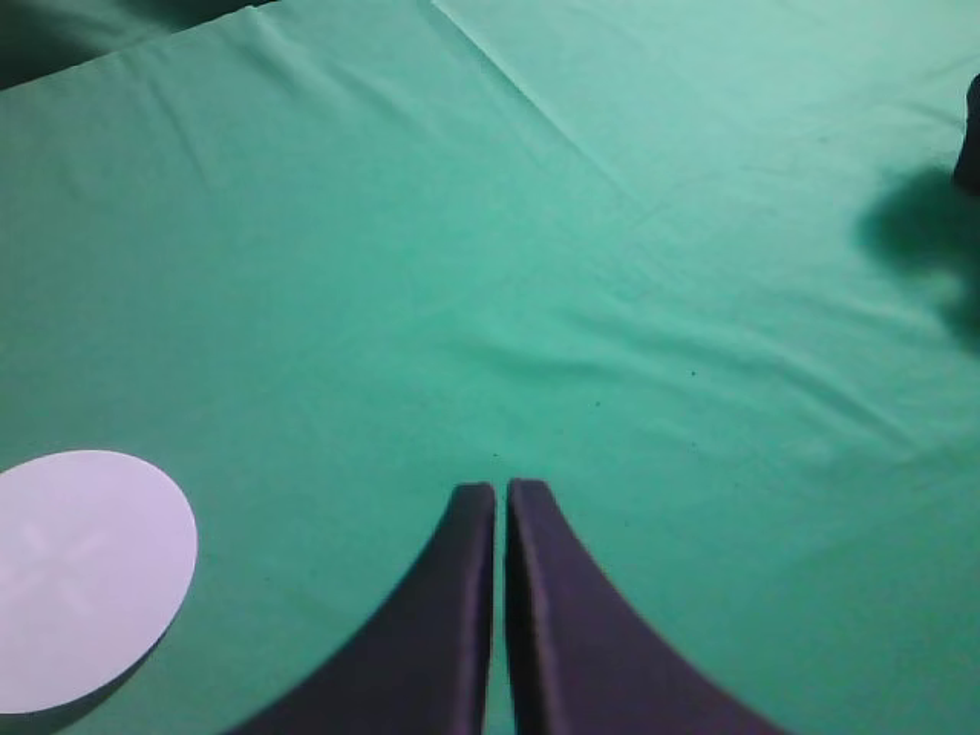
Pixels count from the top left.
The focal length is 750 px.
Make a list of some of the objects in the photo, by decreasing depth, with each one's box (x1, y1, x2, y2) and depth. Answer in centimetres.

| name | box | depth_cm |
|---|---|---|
| black object | [952, 75, 980, 194] | 46.1 |
| white round plate | [0, 450, 198, 715] | 34.6 |

